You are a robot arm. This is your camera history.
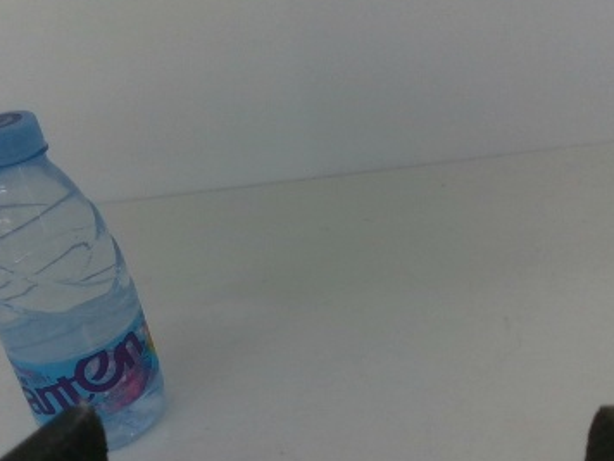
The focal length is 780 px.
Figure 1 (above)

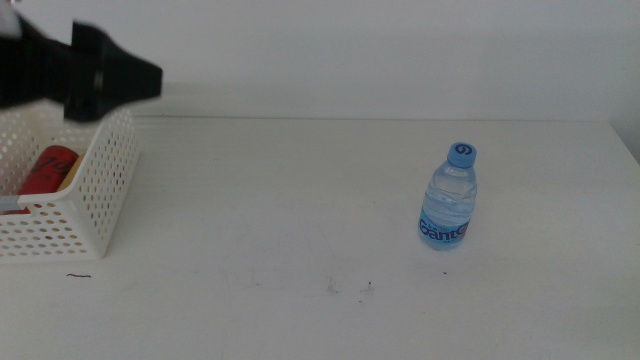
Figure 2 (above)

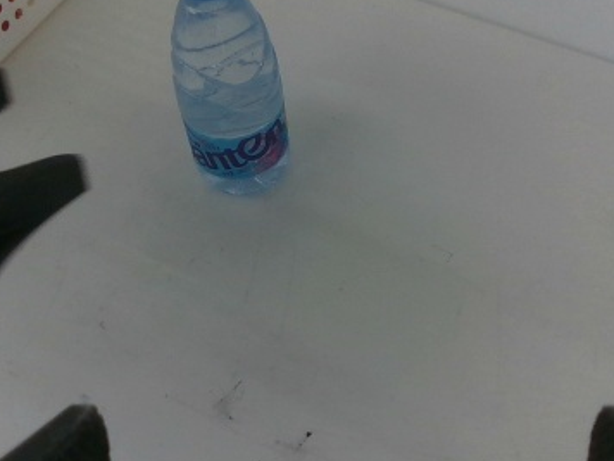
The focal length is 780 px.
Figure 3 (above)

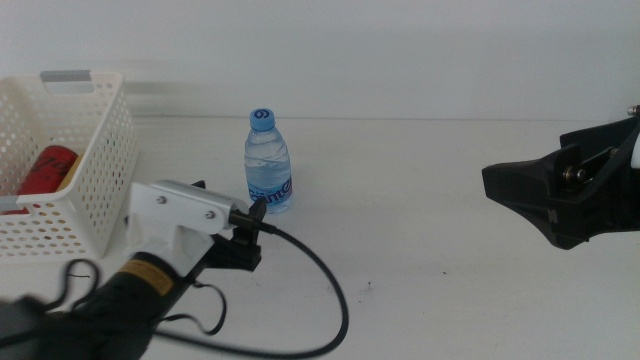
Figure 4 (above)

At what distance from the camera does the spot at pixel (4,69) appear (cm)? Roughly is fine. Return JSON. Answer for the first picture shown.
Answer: {"result_cm": 61}
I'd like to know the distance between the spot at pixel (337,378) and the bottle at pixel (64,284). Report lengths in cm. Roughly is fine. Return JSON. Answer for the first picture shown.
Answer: {"result_cm": 15}
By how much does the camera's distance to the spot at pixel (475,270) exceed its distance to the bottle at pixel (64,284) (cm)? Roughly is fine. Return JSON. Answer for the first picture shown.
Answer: {"result_cm": 15}
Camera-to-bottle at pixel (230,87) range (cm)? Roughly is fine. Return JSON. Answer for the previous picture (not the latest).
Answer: {"result_cm": 46}
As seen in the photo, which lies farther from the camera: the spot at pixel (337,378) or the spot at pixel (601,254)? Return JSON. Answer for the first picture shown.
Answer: {"result": "spot at pixel (601,254)"}
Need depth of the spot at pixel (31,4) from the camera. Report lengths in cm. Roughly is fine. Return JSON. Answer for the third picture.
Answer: {"result_cm": 62}
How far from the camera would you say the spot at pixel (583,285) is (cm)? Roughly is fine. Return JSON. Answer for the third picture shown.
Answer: {"result_cm": 48}
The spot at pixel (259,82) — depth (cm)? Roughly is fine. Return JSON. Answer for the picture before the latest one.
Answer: {"result_cm": 46}
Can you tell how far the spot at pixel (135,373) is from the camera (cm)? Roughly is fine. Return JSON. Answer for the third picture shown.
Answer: {"result_cm": 45}
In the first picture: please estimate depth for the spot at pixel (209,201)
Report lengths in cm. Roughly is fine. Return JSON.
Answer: {"result_cm": 64}
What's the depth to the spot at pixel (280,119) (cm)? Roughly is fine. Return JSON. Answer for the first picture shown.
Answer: {"result_cm": 62}
